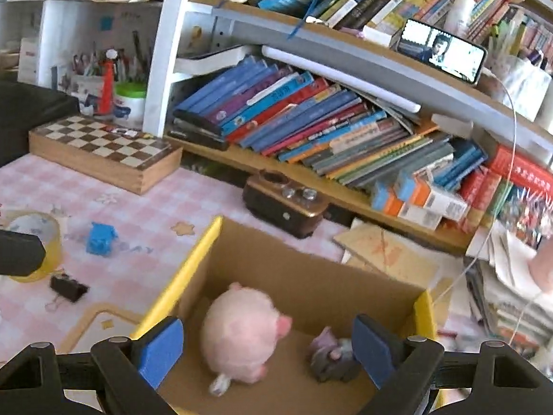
Is the pixel column number of the black binder clip higher than that of the image's centre column?
[A] no [B] yes
[A] no
Going by the picture, should the yellow tape roll be shifted left or right to make it more off-centre?
[A] right [B] left
[B] left
Hooking the small blue block @ (101, 238) and towing it rightward across the picture would take it which way, toward the centre or away from the centre?
[A] toward the centre [B] away from the centre
[A] toward the centre
If the arm on the image's right takes whichever of the two is further right, which does it take, the brown radio or the yellow tape roll?
[A] the brown radio [B] the yellow tape roll
[A] the brown radio
If this photo were mirrored left-to-right, would the grey toy truck then appear to the right of the black binder clip?
[A] yes [B] no
[B] no
If someone wrongly assumed the brown radio and the grey toy truck were equally far from the camera, would they overestimate or underestimate how big the brown radio is compared with the grey toy truck?
[A] overestimate [B] underestimate
[B] underestimate
